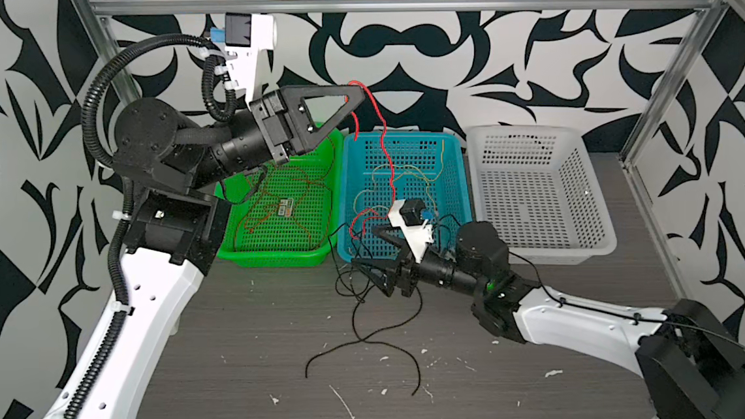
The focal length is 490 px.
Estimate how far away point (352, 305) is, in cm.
98.0
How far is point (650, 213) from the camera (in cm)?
120.0
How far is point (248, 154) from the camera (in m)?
0.489
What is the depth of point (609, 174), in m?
1.251
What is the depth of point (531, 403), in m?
0.863
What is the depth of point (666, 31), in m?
1.028
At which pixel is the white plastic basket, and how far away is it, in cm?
(538, 193), 116.3 cm
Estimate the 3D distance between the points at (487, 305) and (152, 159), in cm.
46.3
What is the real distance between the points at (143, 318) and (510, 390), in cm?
66.1
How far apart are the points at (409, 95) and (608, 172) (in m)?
0.546
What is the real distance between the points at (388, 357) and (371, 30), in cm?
65.4
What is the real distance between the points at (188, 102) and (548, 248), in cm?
88.2
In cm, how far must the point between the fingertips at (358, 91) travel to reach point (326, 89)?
3.3
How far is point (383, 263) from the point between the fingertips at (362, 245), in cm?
7.9
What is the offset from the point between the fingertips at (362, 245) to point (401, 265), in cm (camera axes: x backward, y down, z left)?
6.9, 2.3, -5.8
